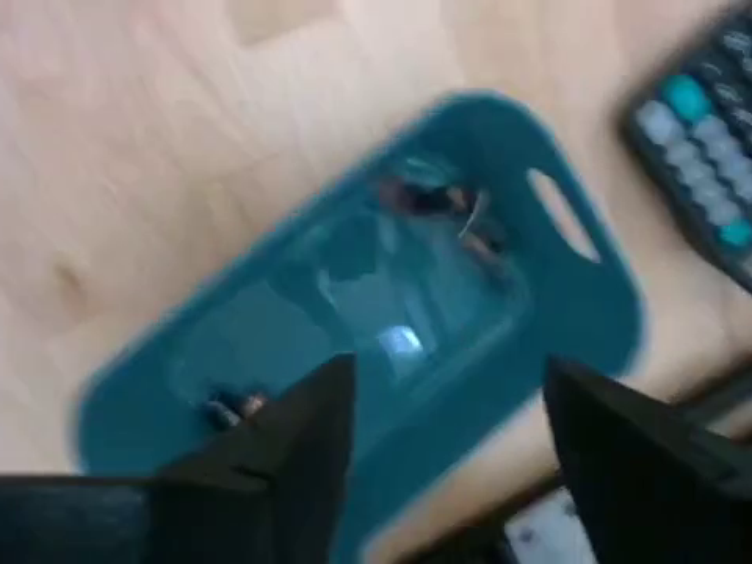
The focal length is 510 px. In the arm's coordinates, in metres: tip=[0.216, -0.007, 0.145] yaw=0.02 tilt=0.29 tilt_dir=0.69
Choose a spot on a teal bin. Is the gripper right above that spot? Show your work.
Teal bin: at (361, 281)
Spot straight below the gripper: (358, 268)
Gap right in the image ≈ 0.001 m
Gap up in the image ≈ -0.007 m
Image right, in the arm's axes = (cos(yaw), sin(yaw)) = (cos(0.02), sin(0.02)) = (1.000, 0.020)
Image up, in the arm's axes = (-sin(yaw), cos(yaw)) = (-0.020, 1.000)
Move = gap right × image right + gap up × image up = 0.001 × (1.000, 0.020) + (-0.007) × (-0.020, 1.000) = (0.001, -0.007) m
New position = tip + move = (0.216, -0.007) + (0.001, -0.007) = (0.217, -0.014) m
Distance to move = √(0.001² + (-0.007)²) = 0.007 m
Lined up (within 0.02 m)? 0.007 < 0.02, so yes
